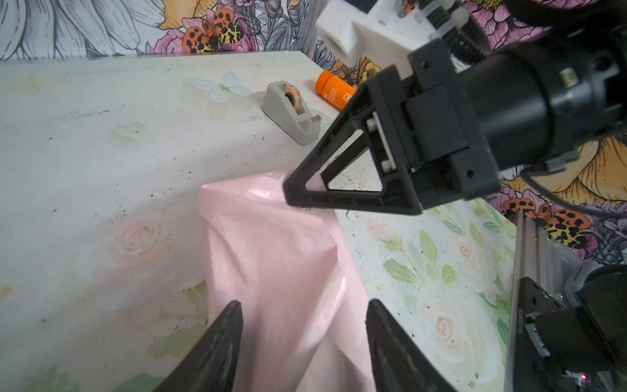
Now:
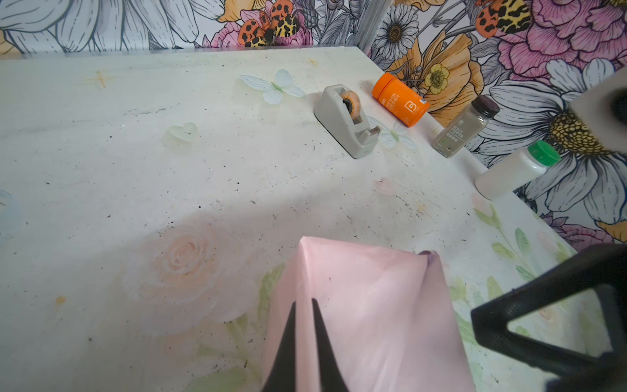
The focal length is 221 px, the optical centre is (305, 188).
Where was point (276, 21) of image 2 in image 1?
[219, 28]
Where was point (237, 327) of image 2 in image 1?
[197, 293]
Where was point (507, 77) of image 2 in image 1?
hidden
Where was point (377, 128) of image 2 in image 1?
[318, 116]
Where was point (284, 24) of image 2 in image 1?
[228, 31]
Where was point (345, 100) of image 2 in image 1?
[287, 94]
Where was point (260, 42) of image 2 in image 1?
[205, 48]
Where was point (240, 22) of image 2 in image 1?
[183, 29]
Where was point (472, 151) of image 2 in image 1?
hidden
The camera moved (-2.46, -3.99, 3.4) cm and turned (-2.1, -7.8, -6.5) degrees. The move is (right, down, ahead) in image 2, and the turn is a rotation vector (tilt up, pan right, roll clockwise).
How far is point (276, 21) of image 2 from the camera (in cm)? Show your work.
In image 1: (219, 28)
Lens distortion: small, but non-square pixels can throw off triangulation
Estimated depth: about 48.4 cm
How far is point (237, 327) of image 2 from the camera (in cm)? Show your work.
In image 1: (197, 293)
Lens distortion: small, but non-square pixels can throw off triangulation
Estimated depth: about 19.6 cm
